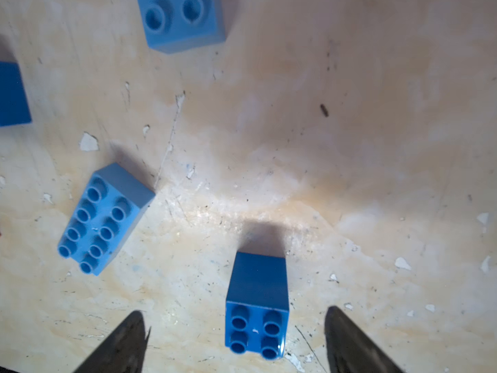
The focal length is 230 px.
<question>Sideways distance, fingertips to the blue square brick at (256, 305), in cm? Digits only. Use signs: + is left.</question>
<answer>-1.1</answer>
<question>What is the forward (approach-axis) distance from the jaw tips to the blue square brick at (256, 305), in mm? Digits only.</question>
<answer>17</answer>
